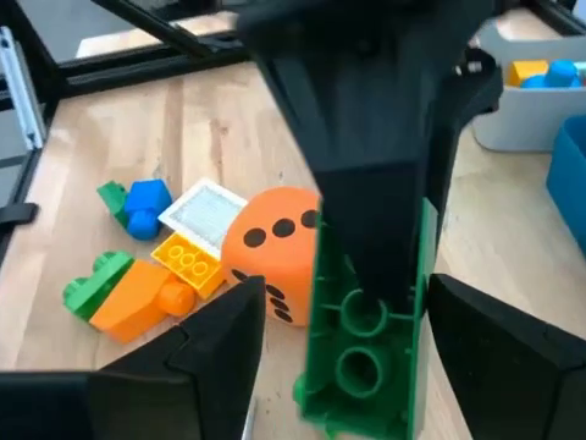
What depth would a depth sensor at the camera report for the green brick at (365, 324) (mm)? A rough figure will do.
107 mm
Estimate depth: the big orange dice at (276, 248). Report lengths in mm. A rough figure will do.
273 mm
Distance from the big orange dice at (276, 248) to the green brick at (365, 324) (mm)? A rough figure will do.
170 mm
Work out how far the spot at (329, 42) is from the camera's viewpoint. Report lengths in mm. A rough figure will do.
95 mm
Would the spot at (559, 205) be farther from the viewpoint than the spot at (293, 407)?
yes
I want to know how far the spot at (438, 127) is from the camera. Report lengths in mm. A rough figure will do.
125 mm
